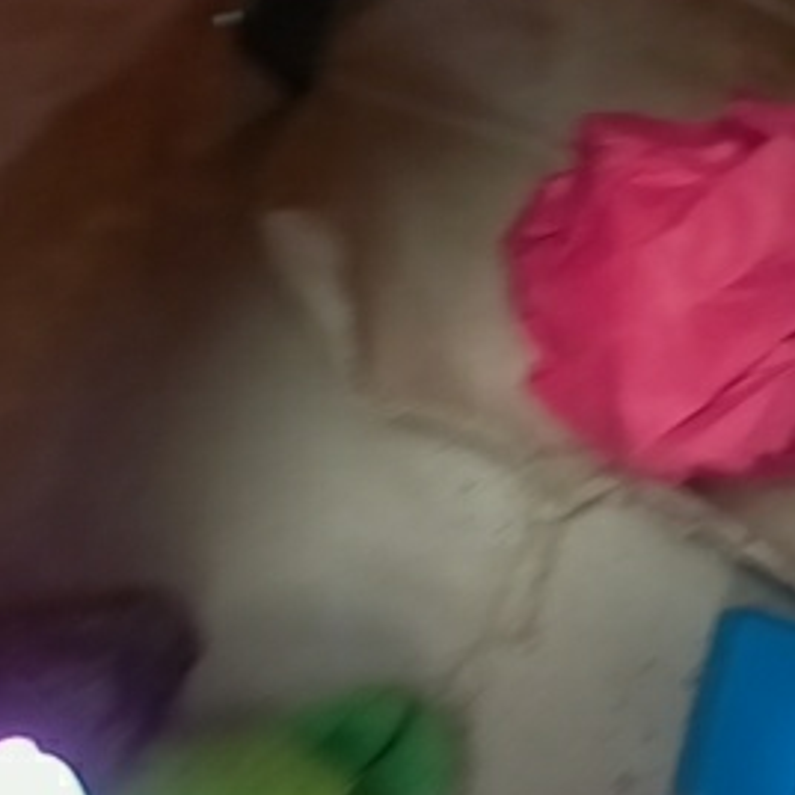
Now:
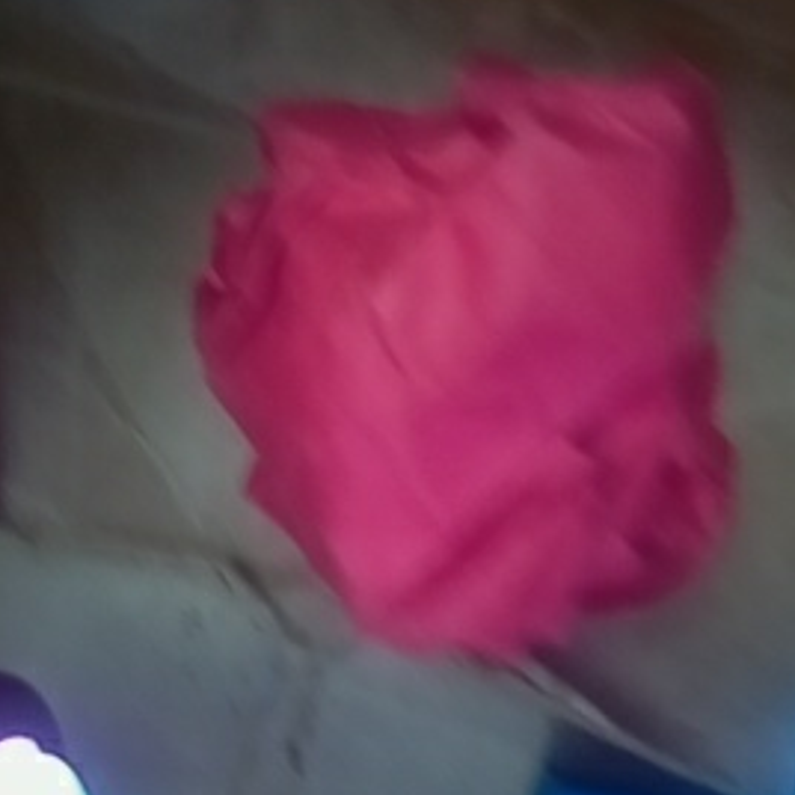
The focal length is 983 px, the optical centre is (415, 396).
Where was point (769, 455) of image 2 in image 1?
out of view
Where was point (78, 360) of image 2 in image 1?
[402, 290]
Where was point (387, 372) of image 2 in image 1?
[670, 288]
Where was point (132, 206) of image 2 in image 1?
[444, 183]
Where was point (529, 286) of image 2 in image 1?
[767, 237]
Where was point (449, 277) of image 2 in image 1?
[715, 229]
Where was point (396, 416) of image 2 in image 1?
[673, 317]
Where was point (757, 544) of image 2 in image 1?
out of view
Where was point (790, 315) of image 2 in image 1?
out of view
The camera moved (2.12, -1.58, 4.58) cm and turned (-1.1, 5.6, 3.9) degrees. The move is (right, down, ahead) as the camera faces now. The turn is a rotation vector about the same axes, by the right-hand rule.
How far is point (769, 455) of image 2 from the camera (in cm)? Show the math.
Same point in image 1: out of view, so can't triangulate
Estimated depth ≈ 11.7 cm
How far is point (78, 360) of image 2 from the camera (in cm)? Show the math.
Same point in image 1: (402, 290)
Lens distortion: small
Corrected for the turn = (402, 290) rotated by (1.1, -5.6, -3.9) degrees = (297, 275)
Parallax in x = 297 − 78 = 219 px
Pixels from centre = 297 − 415 = -118 px
Depth = (focal length × move right − pixels from centre × move ahead) ÷ parallax = (983 × 2.12 − (-118) × 4.58) ÷ 219 = (2083.96 − (-540.44)) ÷ 219 = 2624.4 ÷ 219 = 12.0 cm
